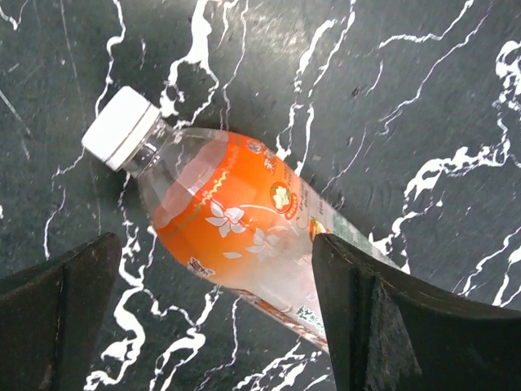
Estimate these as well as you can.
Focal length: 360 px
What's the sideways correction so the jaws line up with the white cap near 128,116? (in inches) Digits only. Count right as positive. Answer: -1.4
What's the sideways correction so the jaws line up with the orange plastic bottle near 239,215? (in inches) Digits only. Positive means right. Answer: +0.4
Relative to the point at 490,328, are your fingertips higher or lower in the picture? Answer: higher
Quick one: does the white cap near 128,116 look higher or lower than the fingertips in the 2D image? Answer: higher
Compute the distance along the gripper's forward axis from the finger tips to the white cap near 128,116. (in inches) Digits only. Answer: 1.5
